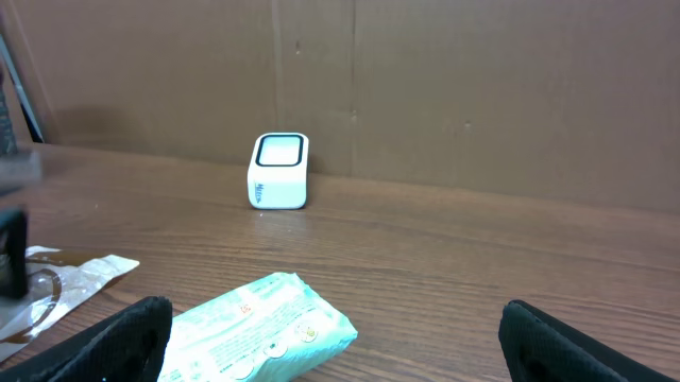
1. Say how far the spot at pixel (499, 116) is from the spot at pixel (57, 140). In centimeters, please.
~103.3 cm
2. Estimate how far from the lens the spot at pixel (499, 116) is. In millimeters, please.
~543 mm
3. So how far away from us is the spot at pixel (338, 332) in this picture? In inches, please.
~7.6 in
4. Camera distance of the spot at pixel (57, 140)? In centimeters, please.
~87.9 cm
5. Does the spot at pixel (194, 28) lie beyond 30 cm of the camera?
yes
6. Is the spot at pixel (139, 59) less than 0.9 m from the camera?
yes
